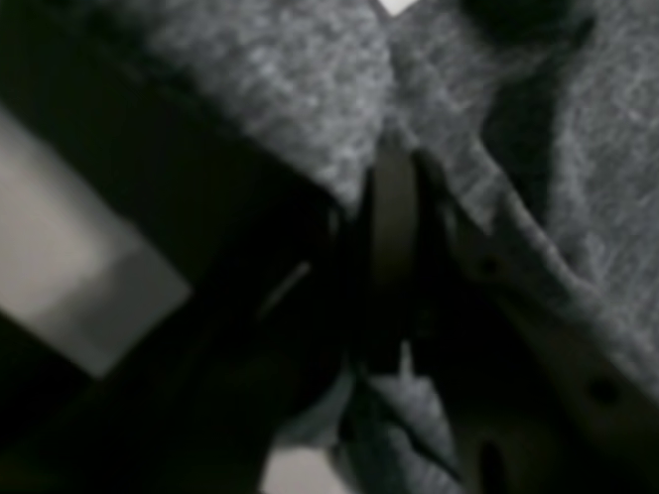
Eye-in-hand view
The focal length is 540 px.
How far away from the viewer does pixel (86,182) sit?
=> Approx. 101 millimeters.
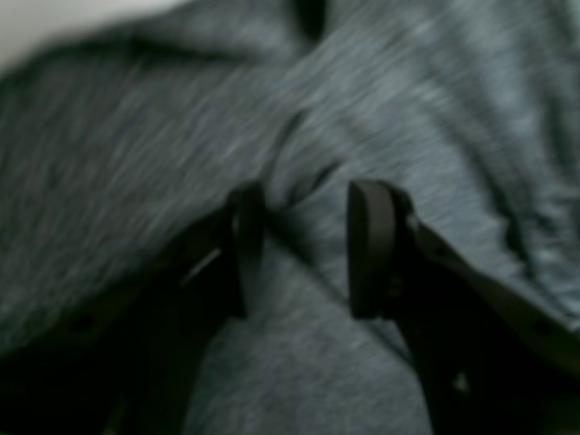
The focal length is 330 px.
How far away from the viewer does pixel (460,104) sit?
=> Approx. 205 millimeters.
